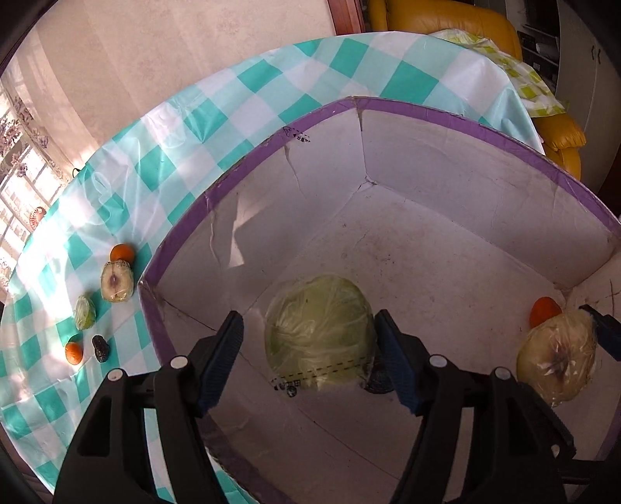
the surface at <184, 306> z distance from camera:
0.158 meters
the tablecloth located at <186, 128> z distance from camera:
0.302 meters
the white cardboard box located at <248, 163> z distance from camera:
0.166 meters
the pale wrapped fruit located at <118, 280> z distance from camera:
0.262 meters
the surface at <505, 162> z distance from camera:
0.135 meters
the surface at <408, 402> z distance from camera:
0.064 meters
